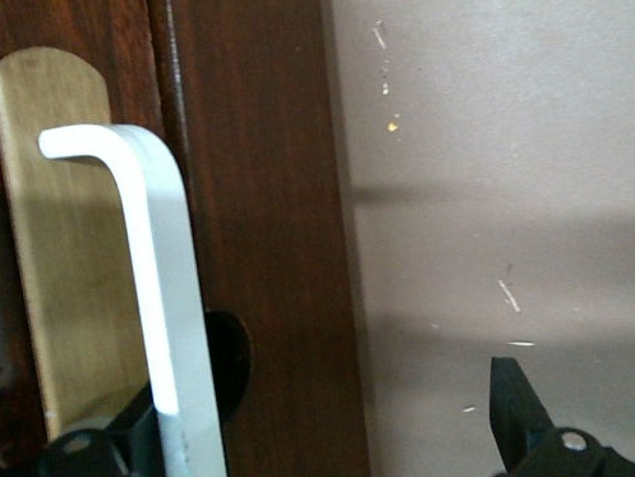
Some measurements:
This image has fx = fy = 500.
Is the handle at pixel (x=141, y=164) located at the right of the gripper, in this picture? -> no
